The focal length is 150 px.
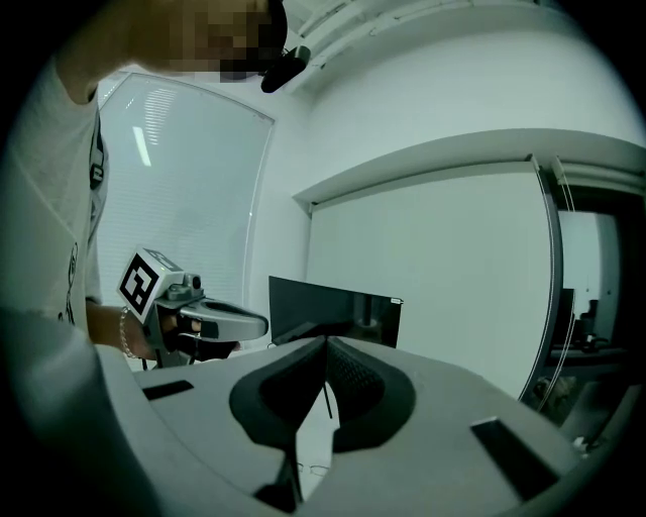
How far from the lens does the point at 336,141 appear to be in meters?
0.841

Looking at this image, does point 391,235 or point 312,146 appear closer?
point 391,235

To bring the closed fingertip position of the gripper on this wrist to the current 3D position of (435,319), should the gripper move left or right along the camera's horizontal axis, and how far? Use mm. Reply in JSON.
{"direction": "right", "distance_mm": 466}

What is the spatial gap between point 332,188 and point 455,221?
0.716m

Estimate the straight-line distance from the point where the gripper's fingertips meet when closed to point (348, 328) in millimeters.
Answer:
381

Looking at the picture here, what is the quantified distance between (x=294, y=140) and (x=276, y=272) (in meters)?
1.101

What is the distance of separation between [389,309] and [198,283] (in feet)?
1.316

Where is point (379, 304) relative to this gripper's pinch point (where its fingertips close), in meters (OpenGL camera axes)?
(0.148, -0.063, -0.277)

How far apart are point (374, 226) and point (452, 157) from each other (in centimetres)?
50.6

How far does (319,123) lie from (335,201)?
729mm

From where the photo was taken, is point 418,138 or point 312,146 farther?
point 312,146

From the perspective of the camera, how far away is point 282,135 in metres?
1.021

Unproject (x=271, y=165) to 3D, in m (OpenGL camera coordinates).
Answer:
(-0.402, 0.702, -0.986)

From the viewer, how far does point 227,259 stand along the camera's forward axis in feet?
2.789

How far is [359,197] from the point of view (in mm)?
870

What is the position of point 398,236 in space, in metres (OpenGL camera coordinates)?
(0.348, 0.114, -0.691)

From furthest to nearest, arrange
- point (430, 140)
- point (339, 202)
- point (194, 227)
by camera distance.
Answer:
point (339, 202), point (194, 227), point (430, 140)

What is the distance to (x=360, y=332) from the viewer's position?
0.417m

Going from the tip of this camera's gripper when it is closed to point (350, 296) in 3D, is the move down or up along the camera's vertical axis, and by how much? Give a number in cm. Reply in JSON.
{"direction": "down", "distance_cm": 5.3}

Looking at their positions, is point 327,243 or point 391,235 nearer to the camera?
point 391,235

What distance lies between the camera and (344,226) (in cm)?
93.4

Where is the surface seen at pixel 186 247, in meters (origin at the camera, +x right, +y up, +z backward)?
(-0.779, 0.071, -0.682)

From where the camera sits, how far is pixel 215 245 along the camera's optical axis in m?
0.798

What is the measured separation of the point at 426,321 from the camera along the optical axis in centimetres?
56.3

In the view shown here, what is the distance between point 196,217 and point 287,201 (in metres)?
0.620

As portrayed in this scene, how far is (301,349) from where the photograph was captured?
9.0 cm

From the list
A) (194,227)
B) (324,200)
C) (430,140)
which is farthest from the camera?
(324,200)
